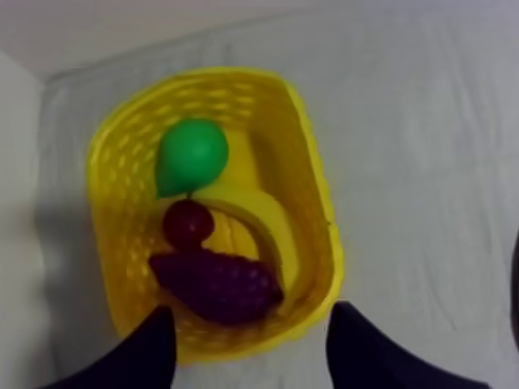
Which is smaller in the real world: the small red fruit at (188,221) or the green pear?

The small red fruit.

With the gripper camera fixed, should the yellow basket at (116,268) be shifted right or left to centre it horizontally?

Right.

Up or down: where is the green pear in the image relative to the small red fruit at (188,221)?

Up.

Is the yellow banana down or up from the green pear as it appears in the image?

Down.

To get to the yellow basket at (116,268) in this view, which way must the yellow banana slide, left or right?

Left.

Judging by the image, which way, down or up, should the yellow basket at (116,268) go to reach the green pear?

Up.

